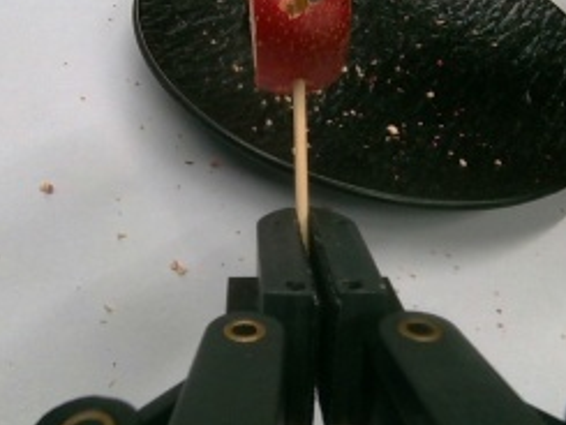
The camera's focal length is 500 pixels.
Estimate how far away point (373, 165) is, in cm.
17.4
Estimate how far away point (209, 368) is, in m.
0.063
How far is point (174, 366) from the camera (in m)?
0.140
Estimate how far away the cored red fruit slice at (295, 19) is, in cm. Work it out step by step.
Real size ≈ 1.7 cm
Opposite edges: (250, 19), (349, 19)
Size in the image = 349 - 250 = 99 px
Depth = focal length · real size / size in the image = 500 · 1.7 / 99 = 8.6 cm
